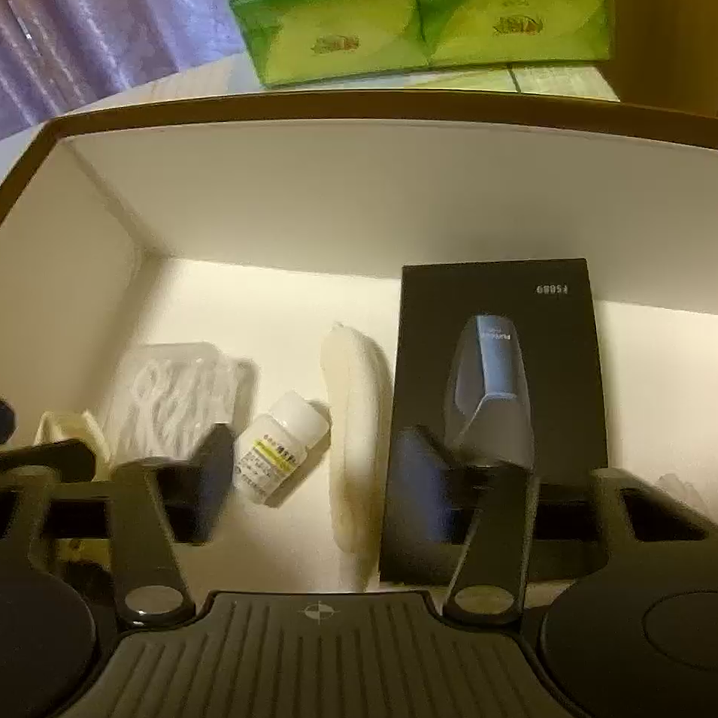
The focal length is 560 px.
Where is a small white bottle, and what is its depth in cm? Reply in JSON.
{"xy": [280, 435], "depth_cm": 23.3}
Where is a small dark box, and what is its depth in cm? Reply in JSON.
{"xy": [497, 368], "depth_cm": 20.0}
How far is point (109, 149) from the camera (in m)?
0.258
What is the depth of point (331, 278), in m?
0.297
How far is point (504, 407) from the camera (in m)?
0.191
